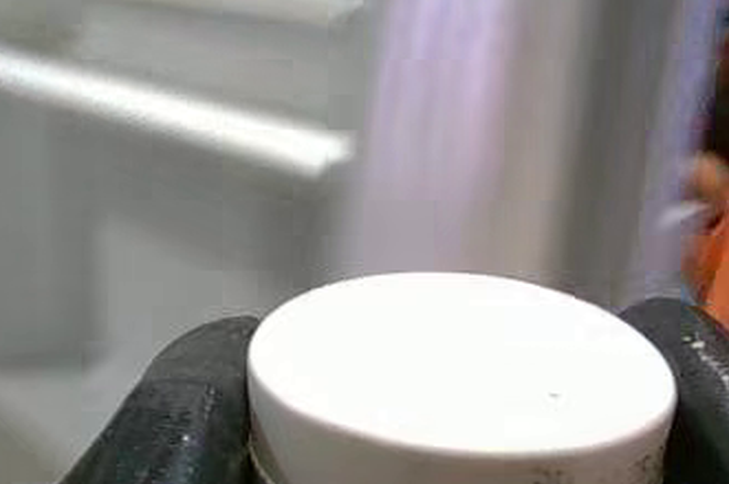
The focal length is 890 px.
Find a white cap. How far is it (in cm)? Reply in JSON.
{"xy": [459, 432], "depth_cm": 6.6}
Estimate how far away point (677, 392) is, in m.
0.074
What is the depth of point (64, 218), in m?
0.538
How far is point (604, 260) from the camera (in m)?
0.311
